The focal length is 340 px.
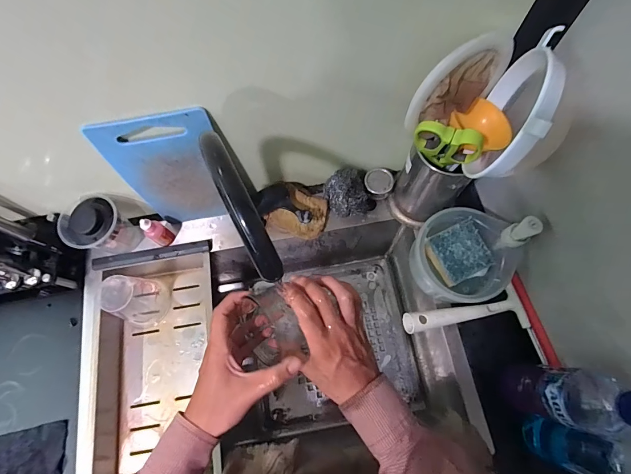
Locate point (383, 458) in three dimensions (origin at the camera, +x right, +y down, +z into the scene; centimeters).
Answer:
(7.1, 23.2, 35.5)

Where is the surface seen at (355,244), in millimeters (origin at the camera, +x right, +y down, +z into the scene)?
(81, 16, 697)

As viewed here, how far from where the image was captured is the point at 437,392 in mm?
608

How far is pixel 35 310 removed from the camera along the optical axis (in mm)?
581

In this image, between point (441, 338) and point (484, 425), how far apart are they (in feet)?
0.425

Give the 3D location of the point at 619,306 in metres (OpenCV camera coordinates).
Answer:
(0.326, 0.075, 0.364)

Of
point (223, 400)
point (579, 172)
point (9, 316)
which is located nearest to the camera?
point (223, 400)

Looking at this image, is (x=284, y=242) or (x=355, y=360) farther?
(x=284, y=242)

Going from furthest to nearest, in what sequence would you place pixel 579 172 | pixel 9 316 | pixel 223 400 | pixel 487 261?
pixel 9 316
pixel 487 261
pixel 579 172
pixel 223 400

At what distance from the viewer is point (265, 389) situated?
14.06 inches

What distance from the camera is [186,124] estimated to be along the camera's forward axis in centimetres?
41.2

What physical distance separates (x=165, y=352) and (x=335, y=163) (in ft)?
1.447

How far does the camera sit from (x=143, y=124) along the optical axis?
403 millimetres

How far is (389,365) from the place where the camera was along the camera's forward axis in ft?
2.278

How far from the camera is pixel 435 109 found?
1.342 feet

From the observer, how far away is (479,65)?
383mm

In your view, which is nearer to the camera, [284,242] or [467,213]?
[467,213]

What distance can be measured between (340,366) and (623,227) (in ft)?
1.115

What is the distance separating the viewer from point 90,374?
53.3 cm

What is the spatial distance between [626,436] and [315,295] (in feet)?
1.109

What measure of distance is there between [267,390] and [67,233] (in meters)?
0.406

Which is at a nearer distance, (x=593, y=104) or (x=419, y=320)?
(x=593, y=104)

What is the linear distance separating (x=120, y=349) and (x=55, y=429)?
0.134 m
